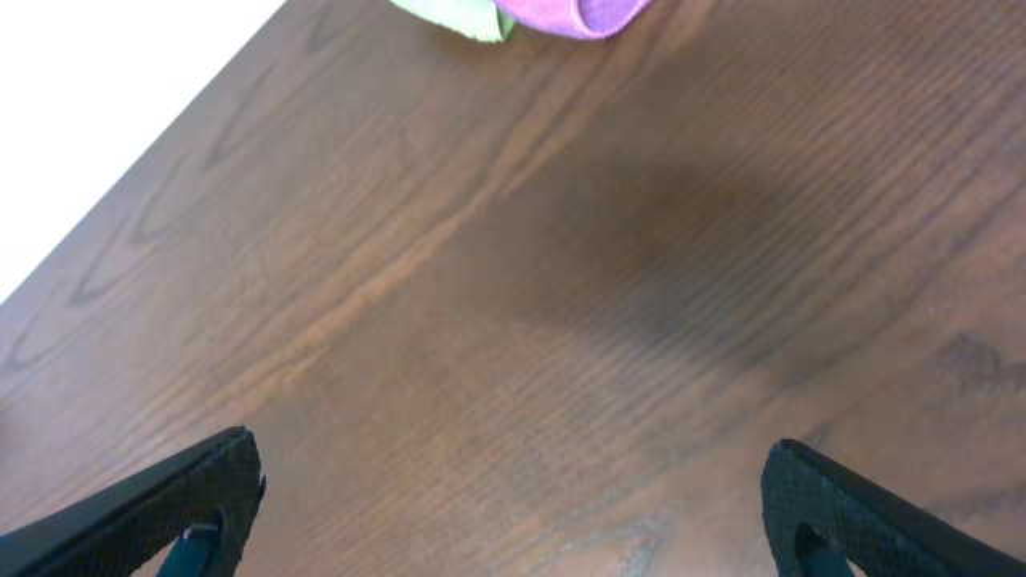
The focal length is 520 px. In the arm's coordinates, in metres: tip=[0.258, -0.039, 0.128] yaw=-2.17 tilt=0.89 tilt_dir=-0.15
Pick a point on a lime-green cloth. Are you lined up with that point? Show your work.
Lime-green cloth: at (483, 29)
Going straight down, the gripper lands at: (671, 476)
Offset right in the picture: about -0.083 m
Offset up in the picture: about 0.257 m
Picture right, in the arm's axes = (cos(yaw), sin(yaw)) = (cos(-2.17), sin(-2.17)) = (-0.564, -0.826)
Picture up, in the arm's axes = (-sin(yaw), cos(yaw)) = (0.826, -0.564)
Move = offset right * picture right + offset up * picture up = -0.083 * (-0.564, -0.826) + 0.257 * (0.826, -0.564) = (0.259, -0.076) m
Target = tip + move = (0.258, -0.039) + (0.259, -0.076) = (0.517, -0.115) m
Length of the move = sqrt(0.259^2 + (-0.076)^2) = 0.270 m
Lined up (within 0.02 m)? 0.270 >= 0.02, so no
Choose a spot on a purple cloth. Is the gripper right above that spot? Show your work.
Purple cloth: at (589, 24)
Going straight down, the gripper lands at: (671, 476)
Offset right in the picture: about -0.018 m
Offset up in the picture: about 0.231 m
Picture right, in the arm's axes = (cos(yaw), sin(yaw)) = (cos(-2.17), sin(-2.17)) = (-0.564, -0.826)
Picture up, in the arm's axes = (-sin(yaw), cos(yaw)) = (0.826, -0.564)
Move = offset right * picture right + offset up * picture up = -0.018 * (-0.564, -0.826) + 0.231 * (0.826, -0.564) = (0.201, -0.115) m
Target = tip + move = (0.258, -0.039) + (0.201, -0.115) = (0.459, -0.154) m
Length of the move = sqrt(0.201^2 + (-0.115)^2) = 0.232 m
Lined up (within 0.02 m)? 0.232 >= 0.02, so no
